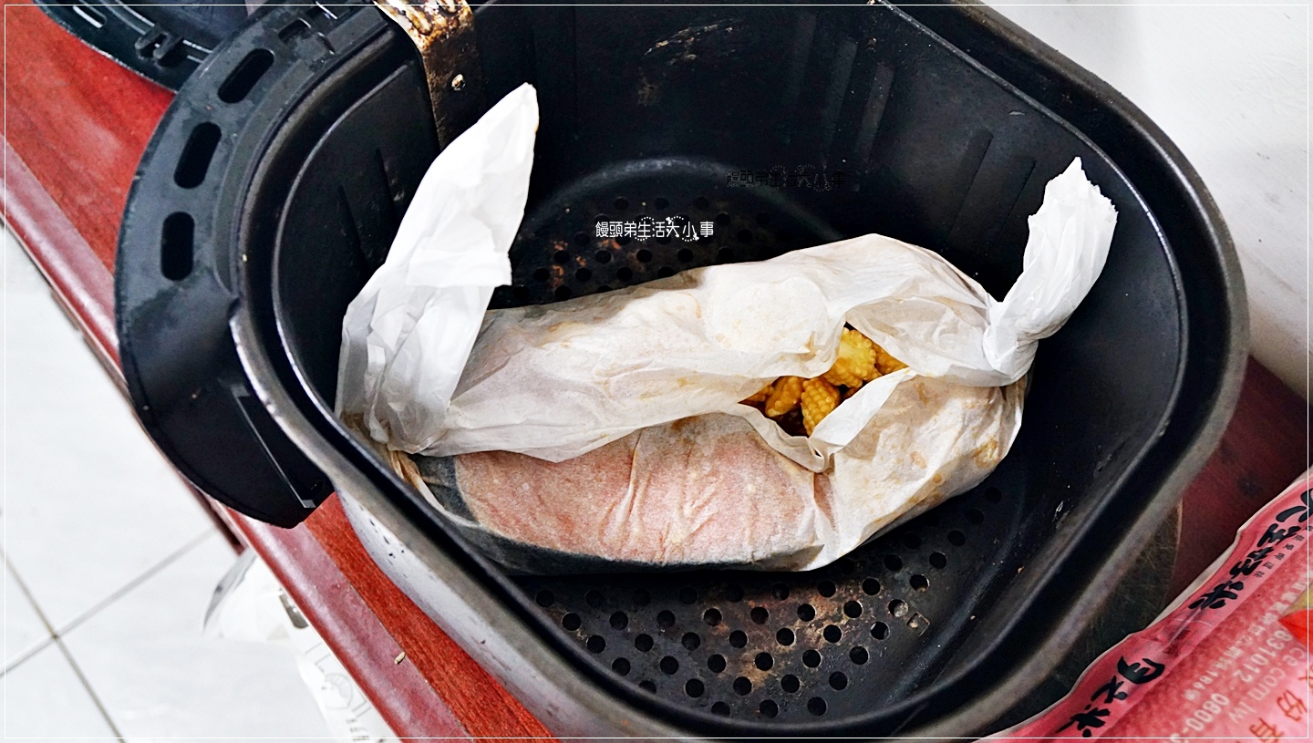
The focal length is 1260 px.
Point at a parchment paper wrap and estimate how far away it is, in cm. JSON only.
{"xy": [679, 376], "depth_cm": 36.5}
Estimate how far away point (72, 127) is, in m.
0.41
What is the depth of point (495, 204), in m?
0.33
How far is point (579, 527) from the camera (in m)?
0.36
